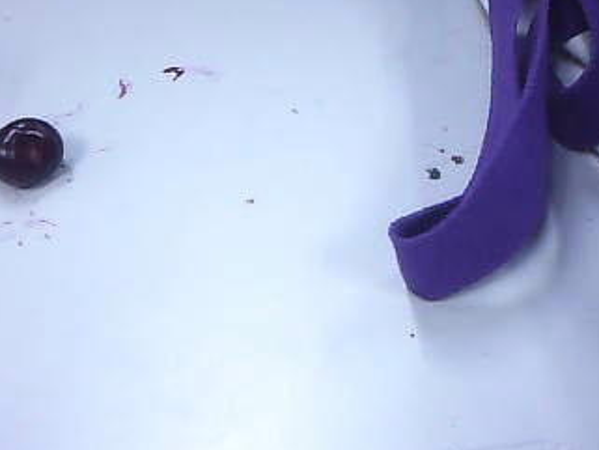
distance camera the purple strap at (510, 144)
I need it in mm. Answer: roughly 258 millimeters
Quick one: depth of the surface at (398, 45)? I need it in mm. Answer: roughly 381 millimeters
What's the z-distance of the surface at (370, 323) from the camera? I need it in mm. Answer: roughly 269 millimeters
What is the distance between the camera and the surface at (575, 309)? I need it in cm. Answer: roughly 26.3 centimeters
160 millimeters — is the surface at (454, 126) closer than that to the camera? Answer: no
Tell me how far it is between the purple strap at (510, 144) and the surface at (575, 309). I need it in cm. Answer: roughly 5.4 centimeters
